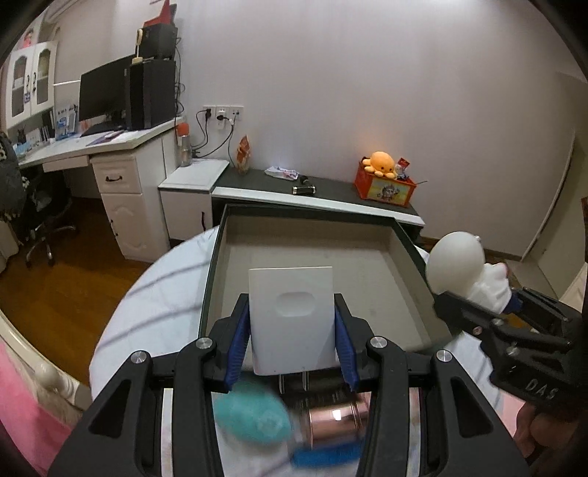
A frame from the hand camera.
Along the camera's optical axis, how much farther is the point at (209, 210) than the white striped bed sheet @ (154, 294) in inches? Round it. Digits only.
34

Tell me which of the orange box @ (385, 187) and the point at (145, 283) is more distant from the lens.
orange box @ (385, 187)

Can you tell how far the flat white charger plug @ (292, 316) is from the camera in inches? Round it. Digits only.
4

Depth check: which is nearer the camera, the low dark-topped cabinet @ (330, 187) or the copper tin @ (334, 418)?
copper tin

For this image, determine the depth of the point at (357, 160). I need it in inches. Round it. Digits only.
52

